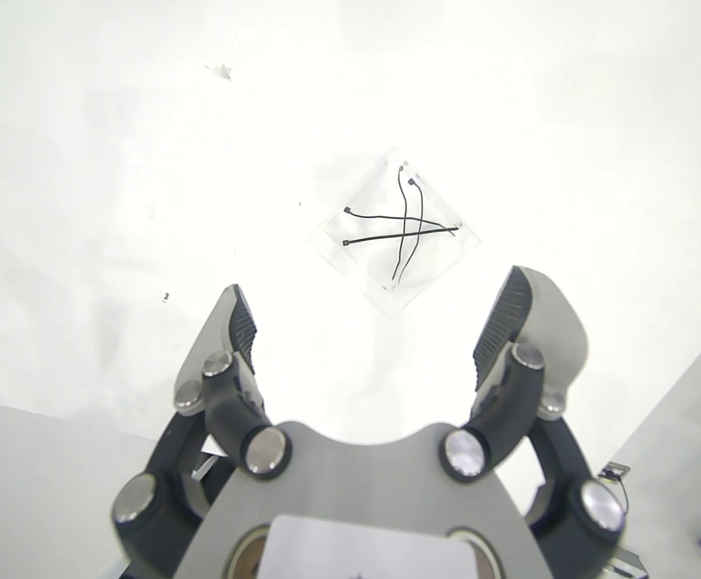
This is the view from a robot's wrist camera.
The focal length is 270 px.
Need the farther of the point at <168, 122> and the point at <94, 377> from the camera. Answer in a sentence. The point at <94, 377> is more distant.
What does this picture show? A two-fingered robot gripper faces a white surface where several black zip ties lie crossed over one another on a clear, square-shaped item.
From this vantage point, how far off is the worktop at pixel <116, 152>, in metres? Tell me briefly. About 0.217 m from the camera.
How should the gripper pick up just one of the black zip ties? Pinch one zip tie gently near a free end and lift it slowly so the ones crossing it aren't dragged along.
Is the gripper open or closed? The gripper is open, with its two fingers spread apart.
